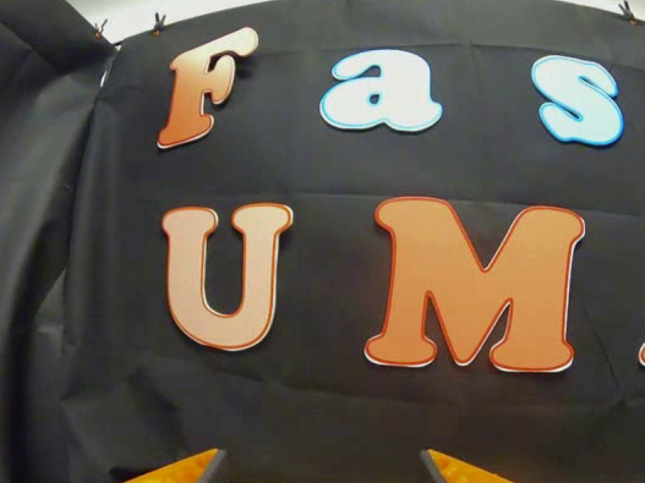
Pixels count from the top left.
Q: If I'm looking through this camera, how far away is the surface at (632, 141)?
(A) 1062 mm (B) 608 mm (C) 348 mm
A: B
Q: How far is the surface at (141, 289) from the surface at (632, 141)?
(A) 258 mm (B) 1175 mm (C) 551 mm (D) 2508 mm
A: B
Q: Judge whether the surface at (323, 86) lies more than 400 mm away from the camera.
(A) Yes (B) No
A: A
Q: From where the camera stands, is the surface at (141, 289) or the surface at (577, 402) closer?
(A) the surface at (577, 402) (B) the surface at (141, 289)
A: A
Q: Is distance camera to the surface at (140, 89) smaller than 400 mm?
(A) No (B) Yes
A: A
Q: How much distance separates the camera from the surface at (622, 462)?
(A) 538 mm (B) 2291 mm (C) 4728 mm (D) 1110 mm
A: A
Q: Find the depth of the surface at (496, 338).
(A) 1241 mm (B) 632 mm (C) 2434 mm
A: B
